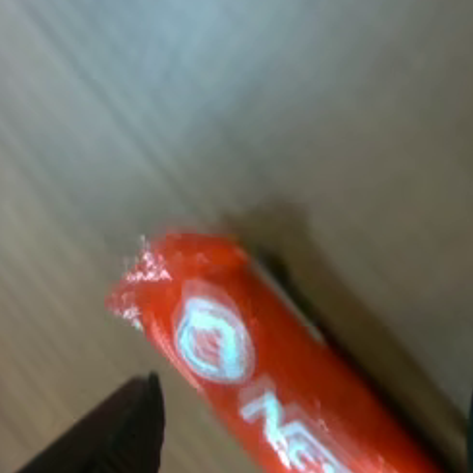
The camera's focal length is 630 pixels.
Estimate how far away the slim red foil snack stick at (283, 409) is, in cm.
10.3
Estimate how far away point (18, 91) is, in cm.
12.2
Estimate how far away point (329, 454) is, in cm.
9.6
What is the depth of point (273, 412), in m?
0.097
